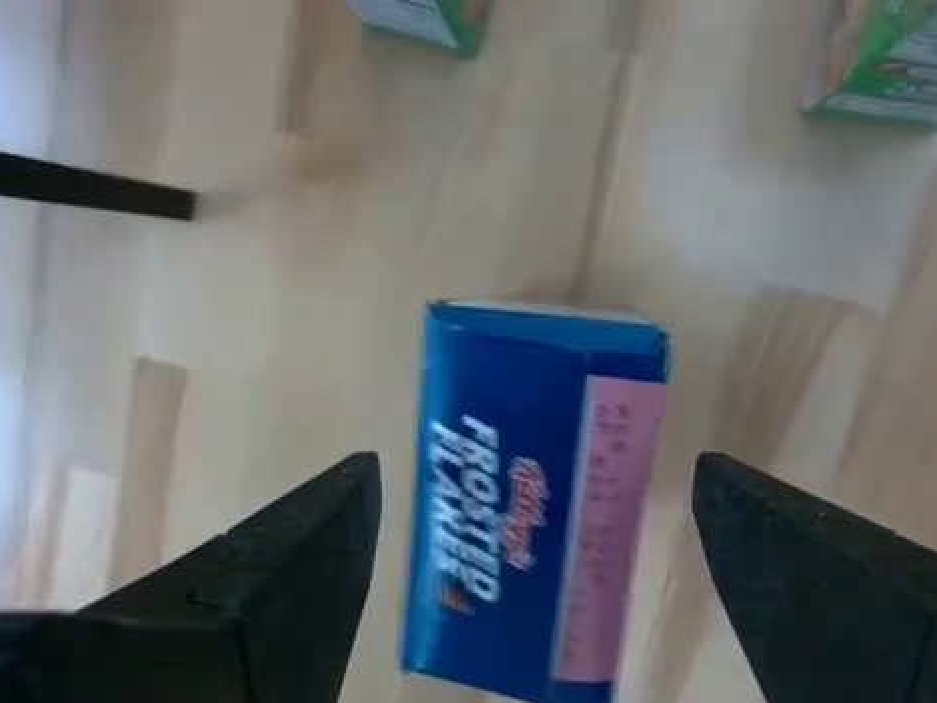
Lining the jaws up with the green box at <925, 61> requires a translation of 9 cm to the right and 7 cm up.
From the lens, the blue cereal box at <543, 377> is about 10 cm away.
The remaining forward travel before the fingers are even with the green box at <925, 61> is 7 cm.
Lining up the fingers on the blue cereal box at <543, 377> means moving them 0 cm to the right and 2 cm up.
